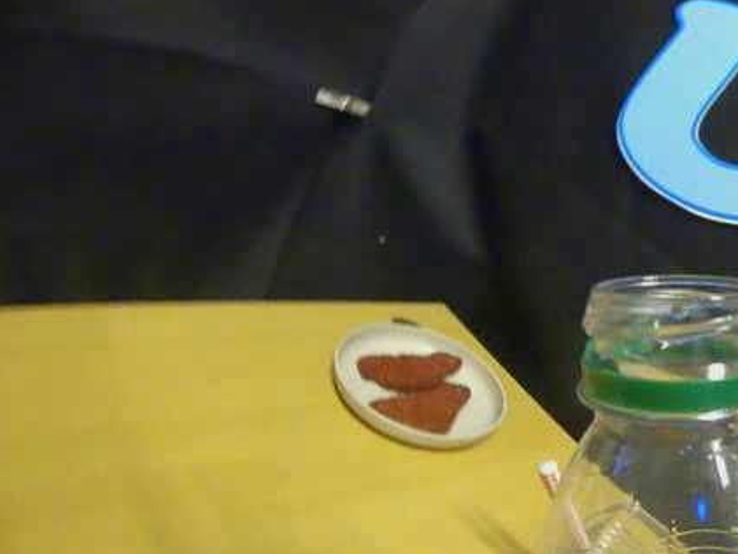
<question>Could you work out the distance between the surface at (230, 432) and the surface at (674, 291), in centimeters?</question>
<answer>As the crow flies, the surface at (230, 432) to the surface at (674, 291) is 55.1 cm.</answer>
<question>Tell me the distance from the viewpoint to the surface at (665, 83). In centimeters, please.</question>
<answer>Measured from the camera, the surface at (665, 83) is 65.6 cm away.</answer>
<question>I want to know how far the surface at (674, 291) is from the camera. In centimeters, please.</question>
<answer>Along the camera's viewing axis, the surface at (674, 291) is 7.6 cm out.</answer>
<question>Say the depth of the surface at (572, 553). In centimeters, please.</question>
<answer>The z-distance from the camera to the surface at (572, 553) is 8.1 cm.</answer>
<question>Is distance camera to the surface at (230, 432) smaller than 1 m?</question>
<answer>yes</answer>
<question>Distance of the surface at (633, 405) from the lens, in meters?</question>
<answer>Relative to the camera, the surface at (633, 405) sits at a depth of 0.075 m.</answer>
